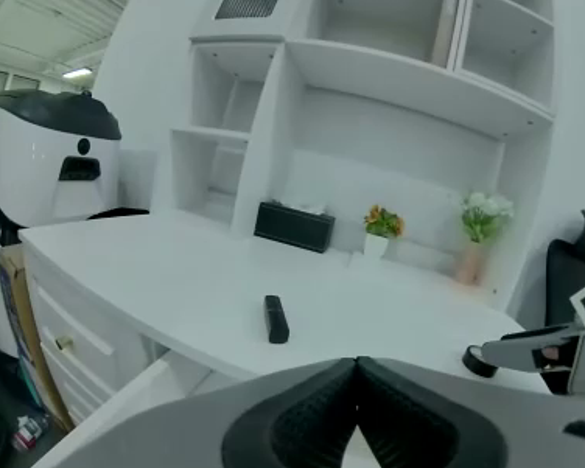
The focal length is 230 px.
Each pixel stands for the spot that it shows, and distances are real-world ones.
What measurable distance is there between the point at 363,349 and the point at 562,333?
0.686 feet

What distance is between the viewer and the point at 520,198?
0.424m

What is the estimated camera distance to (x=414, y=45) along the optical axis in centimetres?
59.4

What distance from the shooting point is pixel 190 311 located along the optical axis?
0.260m

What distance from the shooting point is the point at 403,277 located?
542 mm

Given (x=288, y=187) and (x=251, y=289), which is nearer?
(x=251, y=289)

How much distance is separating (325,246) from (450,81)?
0.535m

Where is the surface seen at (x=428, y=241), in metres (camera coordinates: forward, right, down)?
(0.669, 0.435, 0.022)

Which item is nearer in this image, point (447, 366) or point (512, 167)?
point (447, 366)

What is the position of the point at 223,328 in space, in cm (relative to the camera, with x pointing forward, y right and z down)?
(24.2, -7.6, 9.9)

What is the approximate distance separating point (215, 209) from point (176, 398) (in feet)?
2.215

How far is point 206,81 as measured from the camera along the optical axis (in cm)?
66.5

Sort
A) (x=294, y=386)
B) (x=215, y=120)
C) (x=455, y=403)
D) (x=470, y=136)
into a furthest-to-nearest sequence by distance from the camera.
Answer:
(x=215, y=120) > (x=470, y=136) > (x=294, y=386) > (x=455, y=403)

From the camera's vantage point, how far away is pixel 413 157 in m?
0.657

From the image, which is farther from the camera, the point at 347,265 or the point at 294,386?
the point at 347,265

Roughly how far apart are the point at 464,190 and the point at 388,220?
29.9 cm

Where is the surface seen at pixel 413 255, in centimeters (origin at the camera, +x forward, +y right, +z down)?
(66.8, 37.6, 6.7)

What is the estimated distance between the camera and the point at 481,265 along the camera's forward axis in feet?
1.733

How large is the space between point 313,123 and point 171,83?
68.4cm

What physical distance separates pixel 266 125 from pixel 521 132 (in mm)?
715

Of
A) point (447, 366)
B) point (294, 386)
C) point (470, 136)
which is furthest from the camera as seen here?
point (470, 136)

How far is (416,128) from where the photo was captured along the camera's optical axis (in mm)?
642

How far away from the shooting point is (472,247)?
53.2cm
